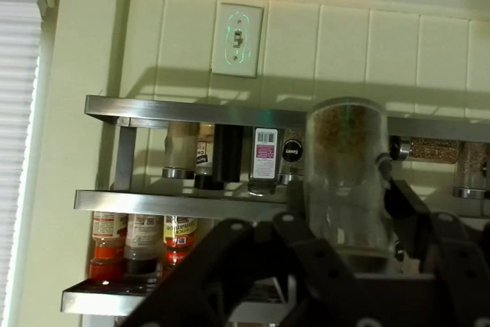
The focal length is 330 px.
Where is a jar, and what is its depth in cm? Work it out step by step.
Location: (347, 174)
Edge pixels: (305, 185), (388, 183)
Size in the image = √((388 - 305)² + (185 - 183)²) = 83 px
Actual size ≈ 3.8 cm
Depth = focal length × actual size / size in the image = 330 × 3.8 / 83 = 15.1 cm
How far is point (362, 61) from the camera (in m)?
0.531
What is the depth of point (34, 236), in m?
0.485
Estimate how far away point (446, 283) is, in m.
0.086
